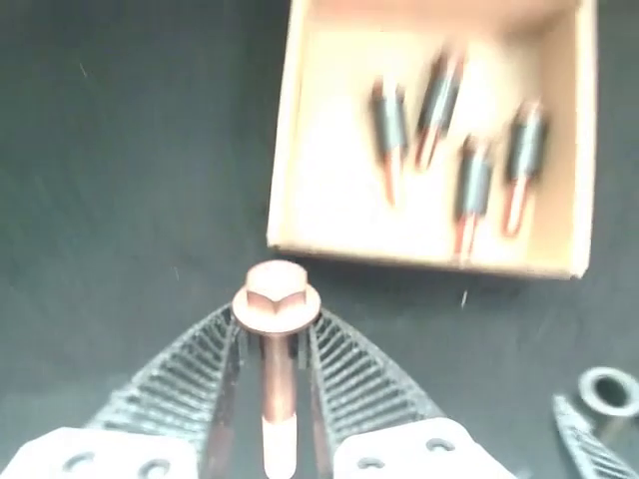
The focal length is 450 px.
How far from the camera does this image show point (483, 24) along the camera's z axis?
0.755ft

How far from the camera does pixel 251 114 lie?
248 millimetres

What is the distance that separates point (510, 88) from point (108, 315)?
0.239m

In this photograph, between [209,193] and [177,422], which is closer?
[177,422]

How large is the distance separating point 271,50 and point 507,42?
12.4 cm

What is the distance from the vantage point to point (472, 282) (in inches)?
9.65

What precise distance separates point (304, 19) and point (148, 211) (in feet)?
0.413

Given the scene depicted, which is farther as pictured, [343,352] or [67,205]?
[67,205]

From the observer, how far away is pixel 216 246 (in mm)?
243

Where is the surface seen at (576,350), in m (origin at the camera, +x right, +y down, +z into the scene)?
(0.143, 0.063, 0.245)

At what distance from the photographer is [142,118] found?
24.6cm

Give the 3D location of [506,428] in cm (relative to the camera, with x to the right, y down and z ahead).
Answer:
(10.3, 10.3, 24.1)

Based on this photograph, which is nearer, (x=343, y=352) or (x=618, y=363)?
(x=343, y=352)

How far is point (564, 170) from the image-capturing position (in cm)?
21.2

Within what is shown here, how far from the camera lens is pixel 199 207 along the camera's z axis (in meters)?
0.244

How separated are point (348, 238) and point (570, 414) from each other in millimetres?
153

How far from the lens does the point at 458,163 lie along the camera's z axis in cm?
23.2

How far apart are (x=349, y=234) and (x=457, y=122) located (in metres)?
0.080

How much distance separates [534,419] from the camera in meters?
0.241

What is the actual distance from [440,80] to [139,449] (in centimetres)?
21.0

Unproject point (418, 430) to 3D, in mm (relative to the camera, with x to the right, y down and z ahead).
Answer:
(18, 33, 77)
